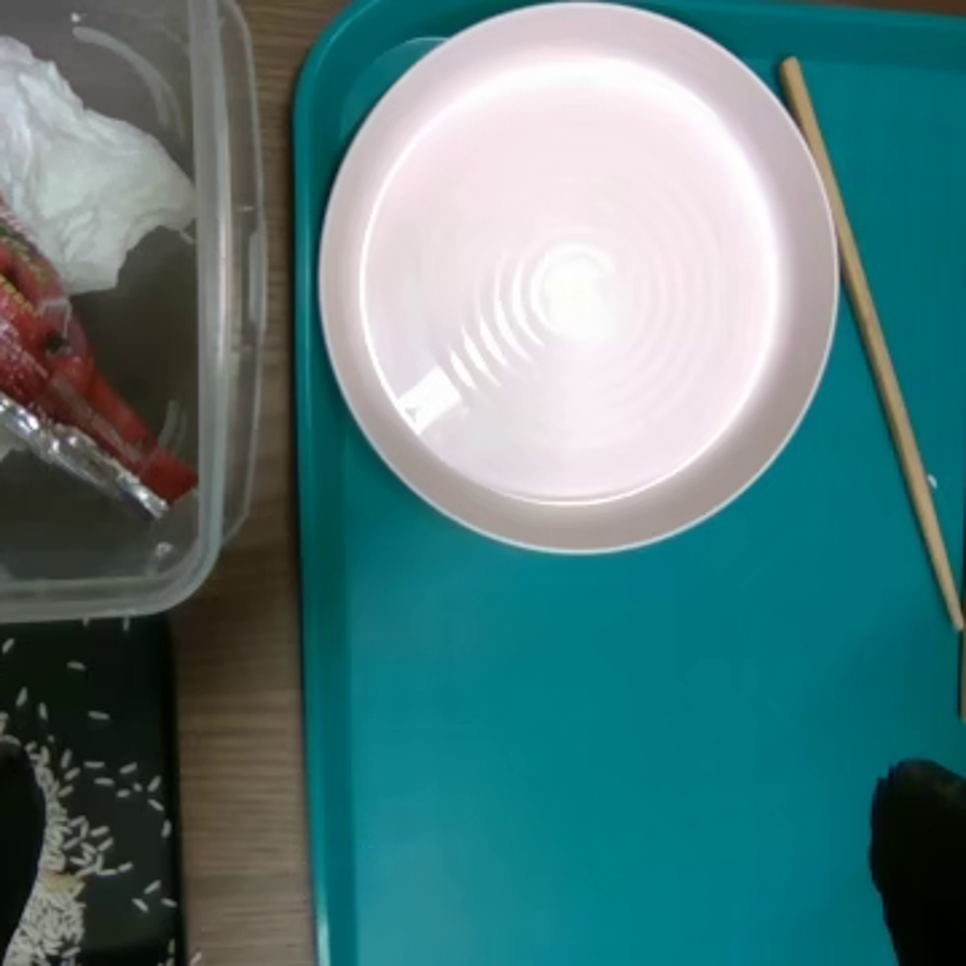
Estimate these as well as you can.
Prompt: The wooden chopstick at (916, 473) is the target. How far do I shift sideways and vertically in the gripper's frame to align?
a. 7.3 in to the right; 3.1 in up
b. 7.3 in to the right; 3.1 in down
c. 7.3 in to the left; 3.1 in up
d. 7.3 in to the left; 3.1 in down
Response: b. 7.3 in to the right; 3.1 in down

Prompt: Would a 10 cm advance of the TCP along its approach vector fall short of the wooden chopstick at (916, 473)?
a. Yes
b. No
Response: a. Yes

